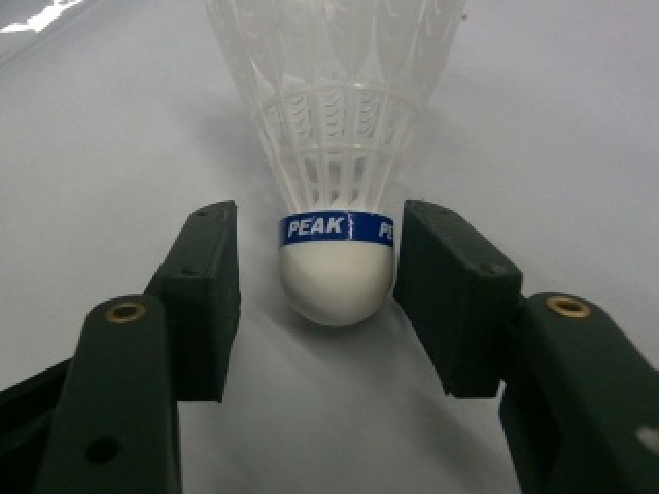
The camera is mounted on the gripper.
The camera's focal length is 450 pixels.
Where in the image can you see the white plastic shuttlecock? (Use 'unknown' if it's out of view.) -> (336,278)
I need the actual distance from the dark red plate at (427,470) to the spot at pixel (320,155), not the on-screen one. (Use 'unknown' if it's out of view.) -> unknown
